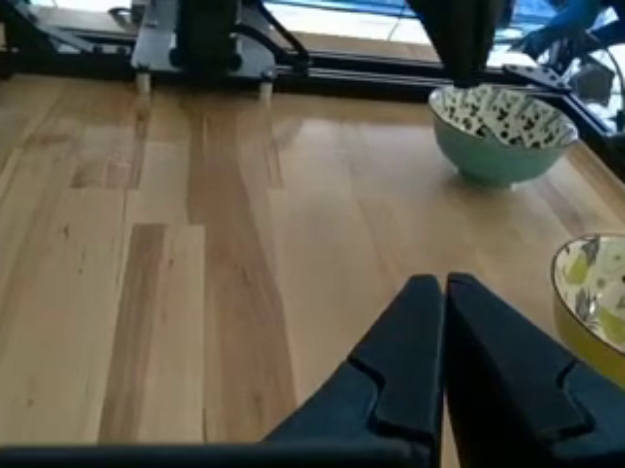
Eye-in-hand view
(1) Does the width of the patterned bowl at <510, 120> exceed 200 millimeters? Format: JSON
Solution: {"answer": false}
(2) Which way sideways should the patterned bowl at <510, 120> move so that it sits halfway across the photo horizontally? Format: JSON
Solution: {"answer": "left"}
